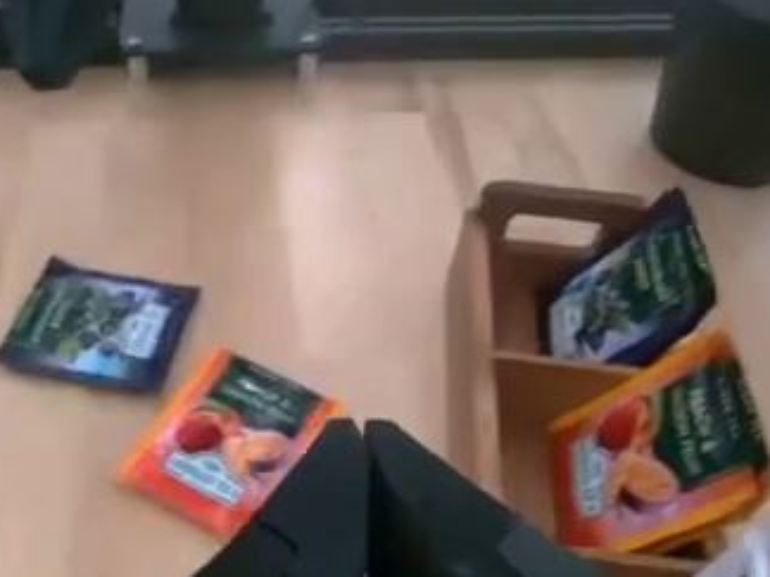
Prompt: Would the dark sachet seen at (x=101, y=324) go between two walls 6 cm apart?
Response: no

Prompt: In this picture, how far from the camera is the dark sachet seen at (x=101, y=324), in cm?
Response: 35 cm

